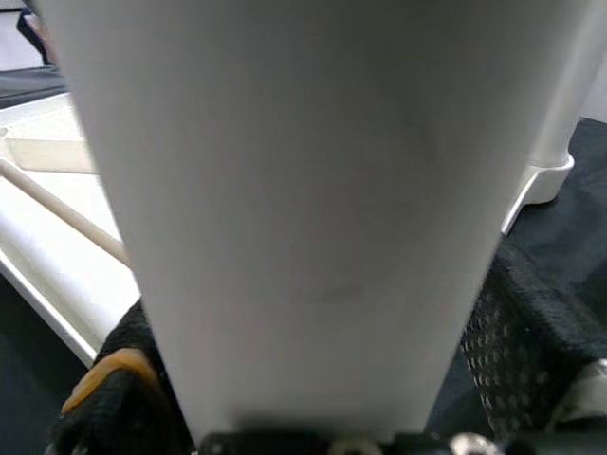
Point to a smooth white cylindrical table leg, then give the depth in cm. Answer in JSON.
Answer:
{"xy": [304, 190], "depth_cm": 4.8}

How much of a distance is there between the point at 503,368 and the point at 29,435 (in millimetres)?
157

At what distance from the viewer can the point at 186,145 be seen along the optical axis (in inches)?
1.85

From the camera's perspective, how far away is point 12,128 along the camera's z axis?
0.951 ft

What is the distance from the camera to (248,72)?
0.043 metres

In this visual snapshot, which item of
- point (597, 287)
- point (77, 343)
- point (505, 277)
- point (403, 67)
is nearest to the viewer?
point (403, 67)

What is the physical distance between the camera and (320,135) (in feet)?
0.149

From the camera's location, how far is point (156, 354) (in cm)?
6.2

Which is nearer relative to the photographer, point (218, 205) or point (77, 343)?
point (218, 205)

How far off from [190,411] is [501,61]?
0.224ft

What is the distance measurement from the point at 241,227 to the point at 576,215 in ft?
1.055

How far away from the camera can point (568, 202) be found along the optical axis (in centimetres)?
30.6

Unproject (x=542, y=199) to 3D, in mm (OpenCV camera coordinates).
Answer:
(194, -19, 307)

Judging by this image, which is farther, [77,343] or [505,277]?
[77,343]

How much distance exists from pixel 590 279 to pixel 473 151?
24.5 centimetres

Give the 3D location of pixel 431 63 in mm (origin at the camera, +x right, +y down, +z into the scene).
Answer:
(15, -18, 43)

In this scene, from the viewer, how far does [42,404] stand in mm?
145

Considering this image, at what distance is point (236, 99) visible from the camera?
44mm
